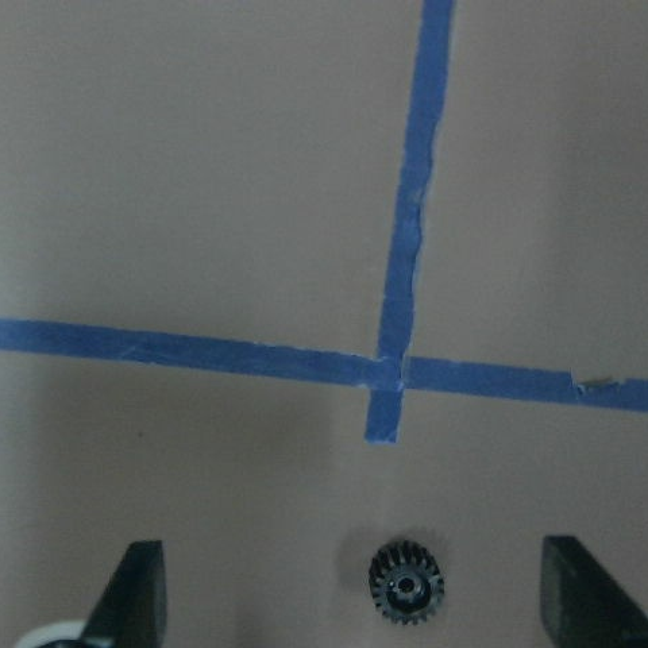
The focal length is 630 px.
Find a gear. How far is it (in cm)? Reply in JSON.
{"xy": [407, 583], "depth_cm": 19.1}
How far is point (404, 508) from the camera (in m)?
0.193
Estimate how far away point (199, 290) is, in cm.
18.5
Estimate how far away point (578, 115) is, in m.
0.180
